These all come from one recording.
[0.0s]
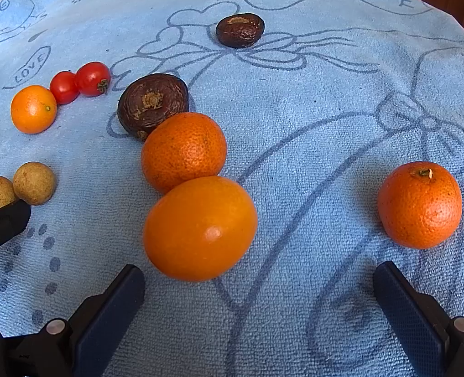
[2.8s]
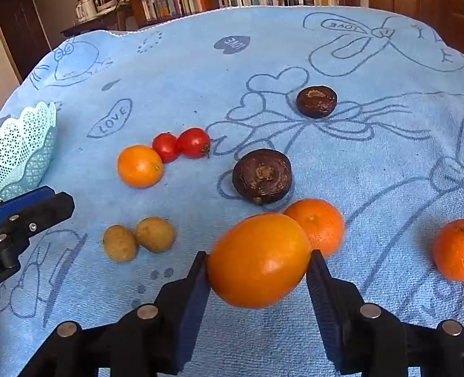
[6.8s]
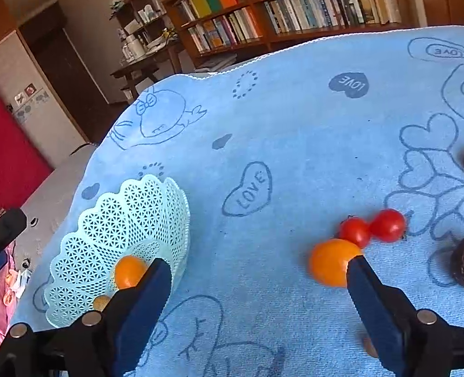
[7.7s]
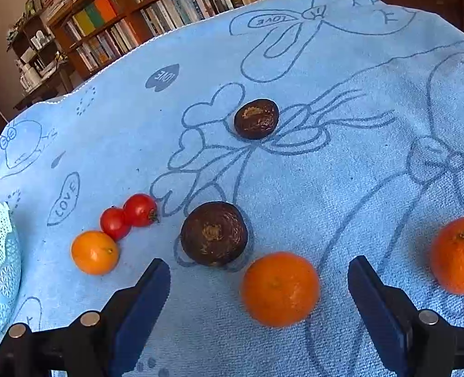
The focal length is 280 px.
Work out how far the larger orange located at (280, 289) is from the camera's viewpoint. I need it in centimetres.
Roughly 12.3 cm.
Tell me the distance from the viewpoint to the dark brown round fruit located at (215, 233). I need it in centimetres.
Roughly 16.7 cm.
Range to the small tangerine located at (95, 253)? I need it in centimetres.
Roughly 19.5 cm.
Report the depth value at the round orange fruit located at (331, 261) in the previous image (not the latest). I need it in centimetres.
Roughly 18.5 cm.
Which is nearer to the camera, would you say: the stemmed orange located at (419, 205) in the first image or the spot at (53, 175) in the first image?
The stemmed orange located at (419, 205) in the first image.
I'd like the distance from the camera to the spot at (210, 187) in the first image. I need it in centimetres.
Roughly 10.0 cm.
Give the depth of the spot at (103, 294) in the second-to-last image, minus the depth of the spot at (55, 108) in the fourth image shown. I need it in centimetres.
-22.9 cm.
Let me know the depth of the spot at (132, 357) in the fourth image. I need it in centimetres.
Roughly 7.3 cm.
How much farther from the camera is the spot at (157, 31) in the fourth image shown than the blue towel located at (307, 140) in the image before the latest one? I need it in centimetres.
106.5 cm.
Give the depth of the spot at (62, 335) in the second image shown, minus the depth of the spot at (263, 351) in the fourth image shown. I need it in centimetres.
-6.9 cm.
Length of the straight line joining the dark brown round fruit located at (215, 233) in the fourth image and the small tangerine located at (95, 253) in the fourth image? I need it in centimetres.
Roughly 10.2 cm.
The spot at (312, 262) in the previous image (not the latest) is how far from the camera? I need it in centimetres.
Roughly 19.7 cm.
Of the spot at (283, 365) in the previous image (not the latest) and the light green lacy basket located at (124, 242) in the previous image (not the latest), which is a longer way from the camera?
The light green lacy basket located at (124, 242) in the previous image (not the latest).
